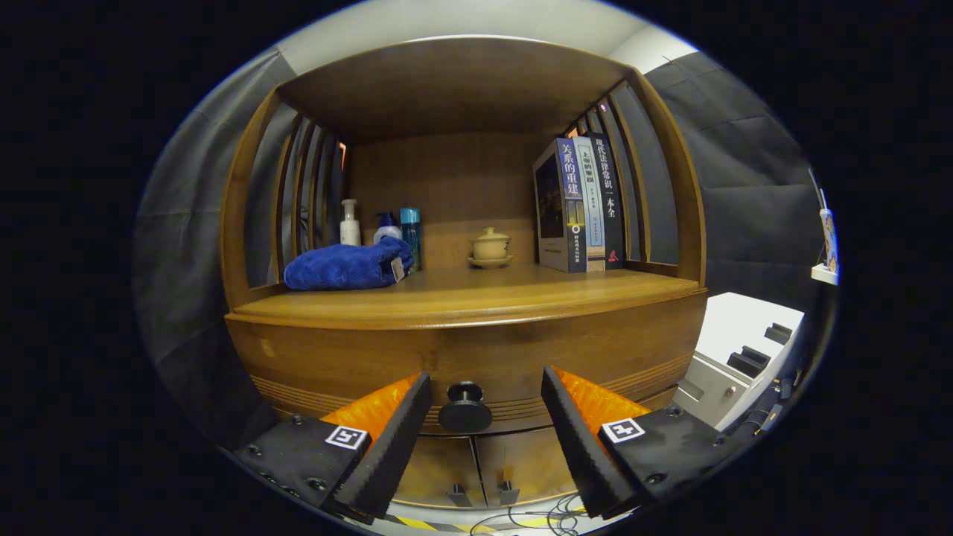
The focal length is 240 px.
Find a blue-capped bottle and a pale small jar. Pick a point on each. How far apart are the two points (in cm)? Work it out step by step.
Blue-capped bottle: at (408, 213), depth ≈ 47.0 cm
Pale small jar: at (491, 244), depth ≈ 45.4 cm
Difference in the image plane ≈ 18.8 cm
Depth difference = 47.0 - 45.4 = 1.6 cm
Straight-line distance = √(difference in the image plane² + depth difference²) = √(18.8² + 1.6²) = 18.9 cm
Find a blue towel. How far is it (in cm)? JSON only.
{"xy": [342, 266], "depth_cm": 28.7}
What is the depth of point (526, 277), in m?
0.34
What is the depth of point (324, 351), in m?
0.18
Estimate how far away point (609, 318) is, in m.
0.19
